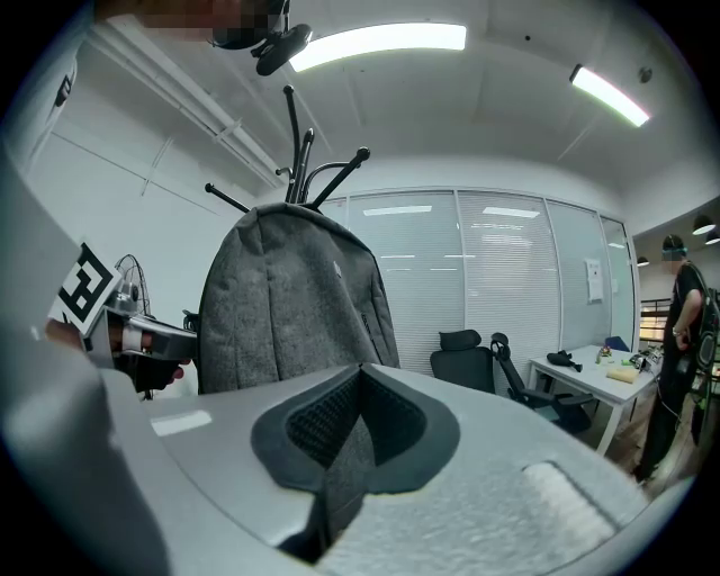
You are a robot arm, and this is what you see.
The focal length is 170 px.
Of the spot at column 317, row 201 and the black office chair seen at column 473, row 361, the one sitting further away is the black office chair seen at column 473, row 361.
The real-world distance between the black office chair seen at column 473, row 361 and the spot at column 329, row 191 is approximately 1.34 metres.
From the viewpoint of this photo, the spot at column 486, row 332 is 1.20 metres away.
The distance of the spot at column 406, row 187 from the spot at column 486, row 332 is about 1.51 metres.
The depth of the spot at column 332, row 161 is 1.73 metres.
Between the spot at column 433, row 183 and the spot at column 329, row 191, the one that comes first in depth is the spot at column 329, row 191.
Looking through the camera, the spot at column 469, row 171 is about 1.37 metres away.
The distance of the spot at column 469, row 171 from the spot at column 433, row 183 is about 0.44 metres.
